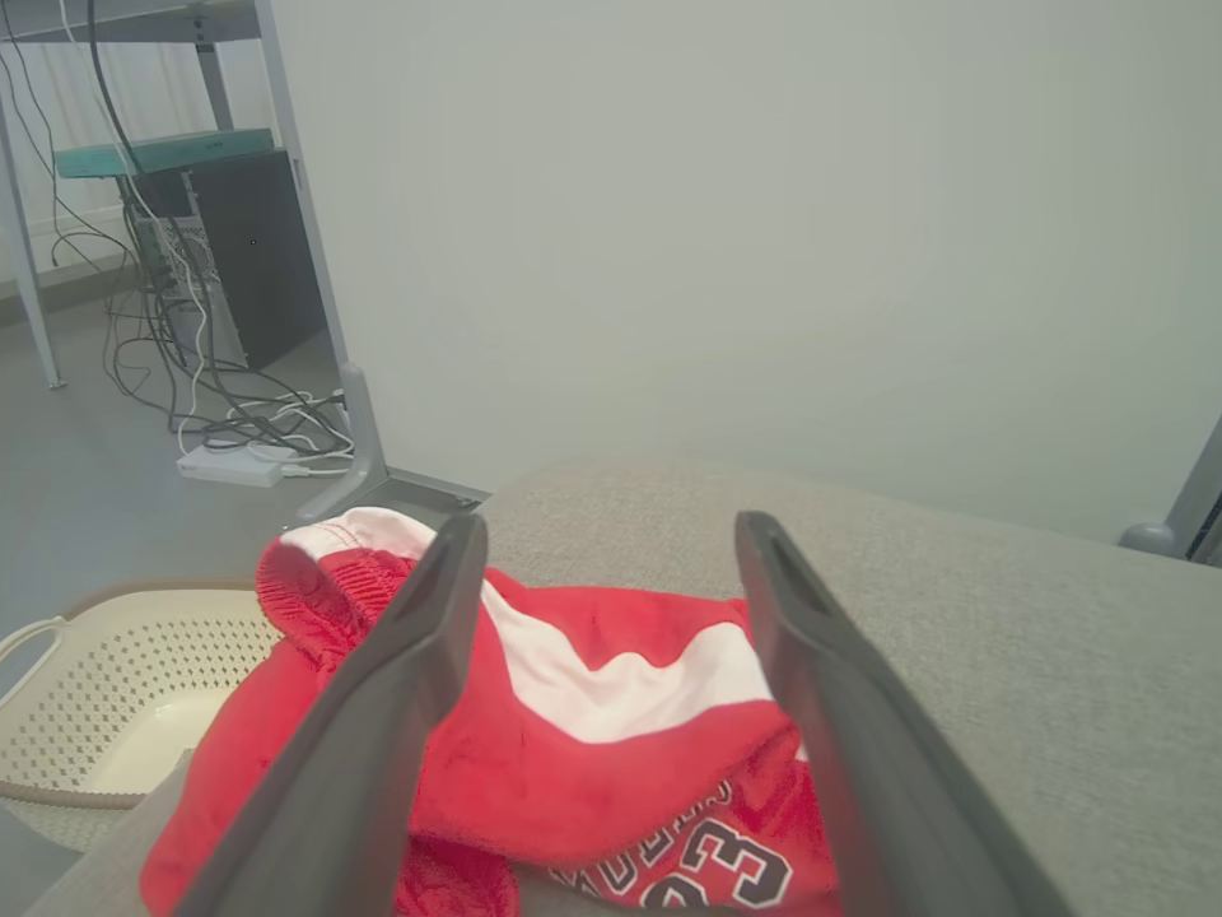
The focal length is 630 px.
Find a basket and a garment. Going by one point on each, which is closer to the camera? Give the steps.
Basket: pixel (74, 689), depth ≈ 59.9 cm
Garment: pixel (595, 738), depth ≈ 20.3 cm
Depths: 20.3 < 59.9
Closer to the camera: garment
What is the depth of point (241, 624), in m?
0.671
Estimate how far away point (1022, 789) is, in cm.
19.9
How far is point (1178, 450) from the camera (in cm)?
51.6
